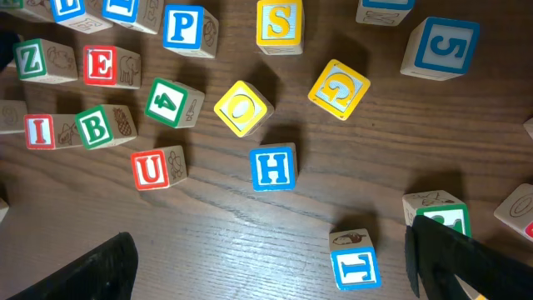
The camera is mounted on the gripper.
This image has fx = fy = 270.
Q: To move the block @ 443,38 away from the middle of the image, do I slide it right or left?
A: right
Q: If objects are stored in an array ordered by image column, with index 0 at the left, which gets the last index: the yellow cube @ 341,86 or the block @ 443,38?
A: the block
